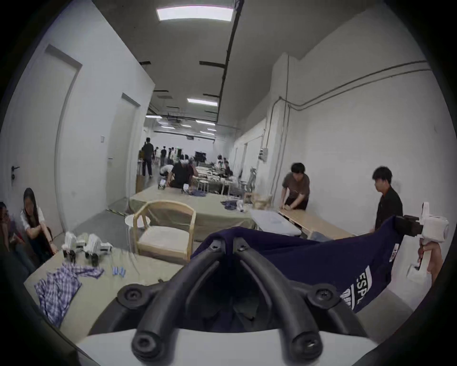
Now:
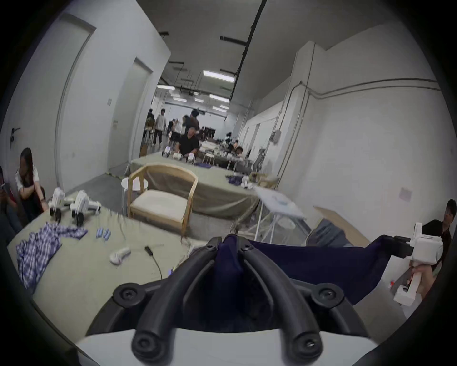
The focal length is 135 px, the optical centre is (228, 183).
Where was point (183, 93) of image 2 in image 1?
[171, 121]
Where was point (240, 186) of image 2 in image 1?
[236, 210]
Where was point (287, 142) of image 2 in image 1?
[276, 159]
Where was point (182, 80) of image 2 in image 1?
[168, 108]
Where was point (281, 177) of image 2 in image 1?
[274, 195]
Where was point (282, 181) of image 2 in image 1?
[275, 198]
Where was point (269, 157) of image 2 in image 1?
[260, 176]
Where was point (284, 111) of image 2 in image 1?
[268, 128]
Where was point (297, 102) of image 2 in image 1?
[279, 117]
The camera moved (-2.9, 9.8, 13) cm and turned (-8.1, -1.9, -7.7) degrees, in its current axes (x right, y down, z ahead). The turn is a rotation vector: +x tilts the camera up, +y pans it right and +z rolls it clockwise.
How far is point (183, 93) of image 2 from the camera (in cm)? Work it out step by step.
In image 1: (171, 121)
Lens distortion: too large to triangulate
Estimated depth ≈ 585.5 cm
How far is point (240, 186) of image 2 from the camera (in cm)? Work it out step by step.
In image 1: (236, 210)
Lens distortion: small
Corrected for the turn = (236, 210) rotated by (8.1, 1.9, 7.7) degrees = (238, 192)
Shift in y = 192 - 186 = 6 px, too small to triangulate
Estimated depth ≈ 212.7 cm
